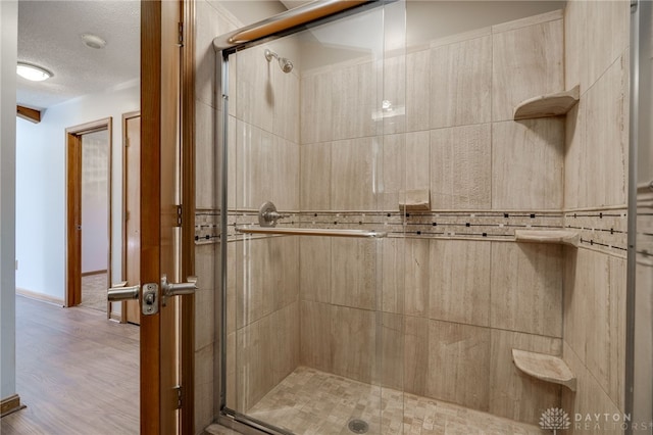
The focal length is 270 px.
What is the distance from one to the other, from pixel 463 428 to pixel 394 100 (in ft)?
5.65

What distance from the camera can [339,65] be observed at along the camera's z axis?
1.25 meters

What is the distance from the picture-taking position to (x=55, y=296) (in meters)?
3.21

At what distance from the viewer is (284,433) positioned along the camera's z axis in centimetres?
126

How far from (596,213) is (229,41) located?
1.78m

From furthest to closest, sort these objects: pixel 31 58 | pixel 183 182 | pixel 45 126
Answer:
pixel 45 126 → pixel 31 58 → pixel 183 182

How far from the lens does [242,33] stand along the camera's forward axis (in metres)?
1.28

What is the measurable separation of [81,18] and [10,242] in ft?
5.22

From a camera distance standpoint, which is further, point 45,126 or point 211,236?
point 45,126

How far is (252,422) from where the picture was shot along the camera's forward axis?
1.32m

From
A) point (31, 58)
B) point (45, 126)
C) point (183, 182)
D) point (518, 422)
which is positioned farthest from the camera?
point (45, 126)

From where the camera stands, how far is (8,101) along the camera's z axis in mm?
1448

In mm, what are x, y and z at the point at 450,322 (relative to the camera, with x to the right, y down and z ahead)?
(742, 626, 1622)

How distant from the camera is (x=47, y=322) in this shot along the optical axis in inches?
105

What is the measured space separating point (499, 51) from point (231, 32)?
1.45 meters

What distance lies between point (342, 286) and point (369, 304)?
151mm

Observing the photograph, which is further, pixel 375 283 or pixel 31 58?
pixel 31 58

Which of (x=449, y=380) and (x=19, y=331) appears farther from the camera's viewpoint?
(x=19, y=331)

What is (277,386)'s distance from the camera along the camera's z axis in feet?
4.43

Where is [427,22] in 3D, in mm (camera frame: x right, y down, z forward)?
(621, -1202, 1676)

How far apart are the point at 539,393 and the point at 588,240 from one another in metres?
0.88

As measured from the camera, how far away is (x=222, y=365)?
140 cm

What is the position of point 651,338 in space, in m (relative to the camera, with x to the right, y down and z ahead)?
(0.94, 0.35, 0.78)
